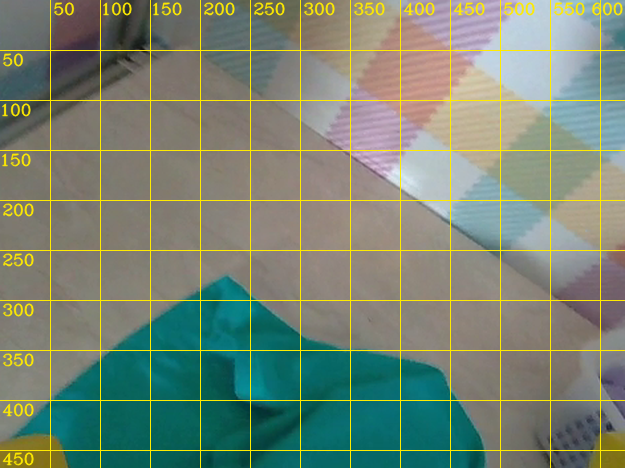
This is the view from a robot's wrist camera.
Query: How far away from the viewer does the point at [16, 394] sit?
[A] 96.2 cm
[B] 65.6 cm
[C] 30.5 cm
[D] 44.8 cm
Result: C
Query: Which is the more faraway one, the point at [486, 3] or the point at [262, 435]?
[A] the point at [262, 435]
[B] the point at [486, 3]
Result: B
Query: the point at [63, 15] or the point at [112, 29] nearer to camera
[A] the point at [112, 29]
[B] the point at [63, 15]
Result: B
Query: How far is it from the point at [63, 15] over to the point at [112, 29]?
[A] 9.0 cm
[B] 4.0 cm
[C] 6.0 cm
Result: A
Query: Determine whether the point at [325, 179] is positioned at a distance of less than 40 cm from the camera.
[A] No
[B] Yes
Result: A
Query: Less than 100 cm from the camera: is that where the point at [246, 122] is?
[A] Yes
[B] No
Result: A
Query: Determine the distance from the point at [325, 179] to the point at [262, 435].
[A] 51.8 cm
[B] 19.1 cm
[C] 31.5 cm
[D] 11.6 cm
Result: C
